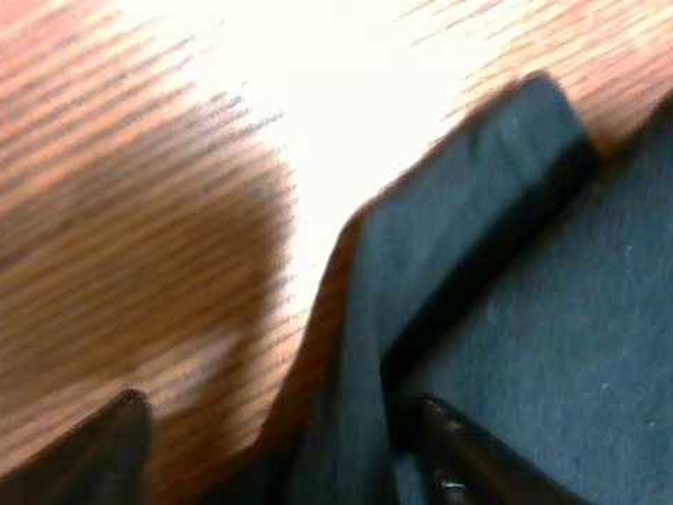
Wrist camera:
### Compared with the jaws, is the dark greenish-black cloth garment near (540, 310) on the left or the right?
right

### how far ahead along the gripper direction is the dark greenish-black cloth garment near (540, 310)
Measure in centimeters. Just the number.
1.6

